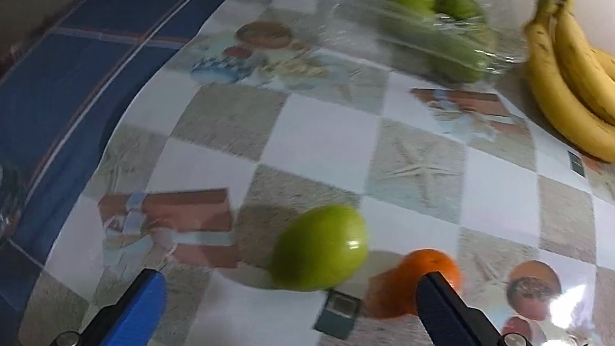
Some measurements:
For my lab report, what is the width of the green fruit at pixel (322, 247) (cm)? ~4.8 centimetres
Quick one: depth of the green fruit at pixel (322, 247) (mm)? ~146 millimetres
